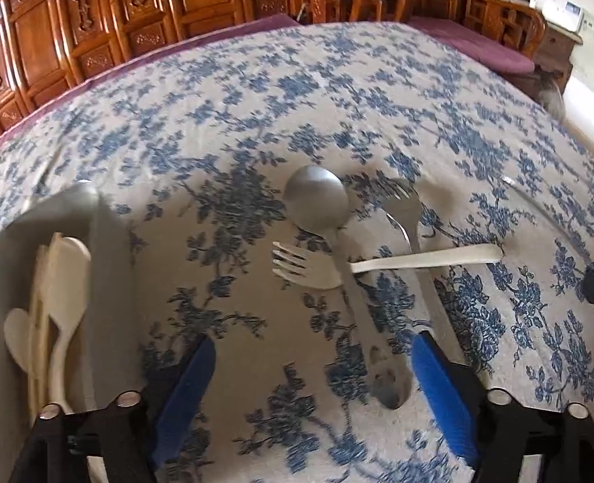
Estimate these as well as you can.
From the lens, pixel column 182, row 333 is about 166 mm away.
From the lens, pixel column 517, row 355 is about 140 mm away.
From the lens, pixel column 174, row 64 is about 434 mm away.
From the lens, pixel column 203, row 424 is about 134 mm away.
